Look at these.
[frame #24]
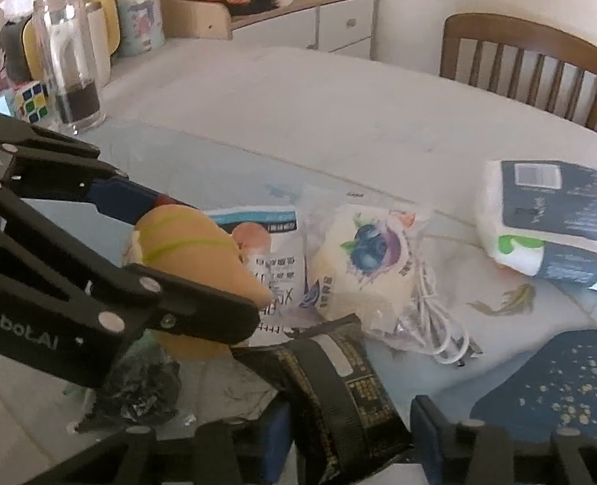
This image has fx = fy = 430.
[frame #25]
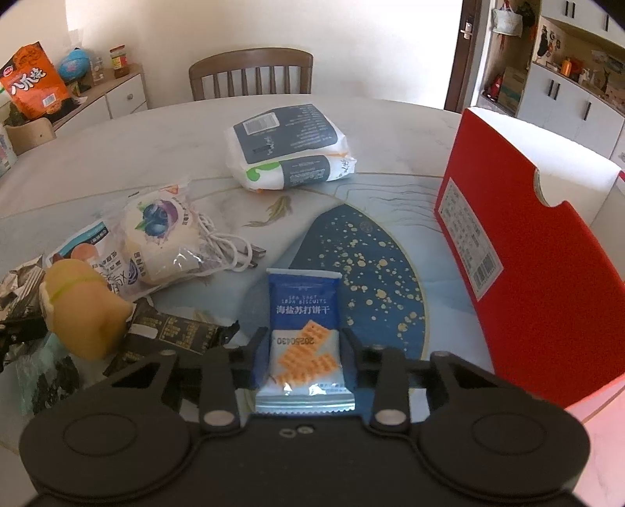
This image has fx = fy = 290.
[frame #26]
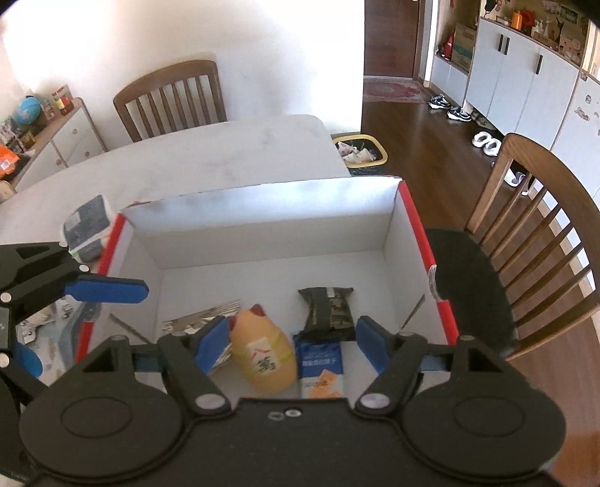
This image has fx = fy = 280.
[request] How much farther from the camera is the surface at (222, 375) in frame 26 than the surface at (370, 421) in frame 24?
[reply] 4.8 inches
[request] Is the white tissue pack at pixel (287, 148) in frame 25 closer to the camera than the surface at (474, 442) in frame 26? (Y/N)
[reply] N
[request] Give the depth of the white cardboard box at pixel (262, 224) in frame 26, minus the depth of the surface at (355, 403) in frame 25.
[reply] 5.7 inches
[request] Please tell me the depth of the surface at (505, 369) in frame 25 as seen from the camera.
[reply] 5.6 inches
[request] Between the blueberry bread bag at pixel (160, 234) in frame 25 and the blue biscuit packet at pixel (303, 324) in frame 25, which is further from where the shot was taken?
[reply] the blueberry bread bag
